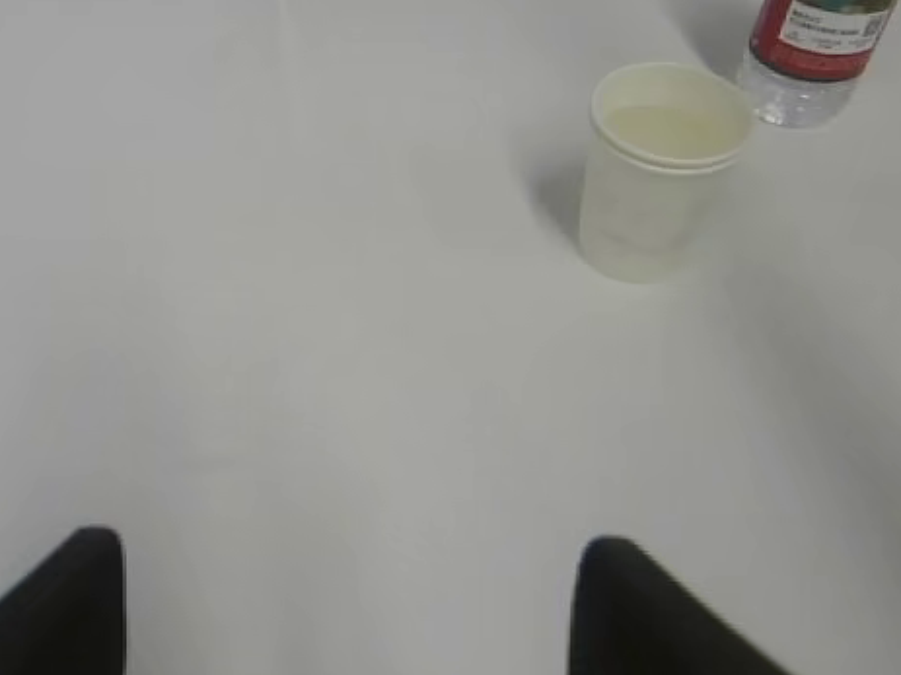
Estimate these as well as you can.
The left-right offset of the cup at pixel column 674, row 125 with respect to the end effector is 14.6 centimetres to the right.
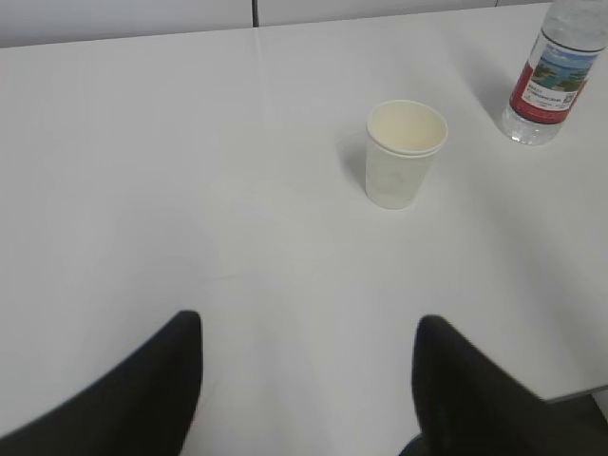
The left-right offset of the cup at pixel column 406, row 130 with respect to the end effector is 9.2 centimetres to the right.
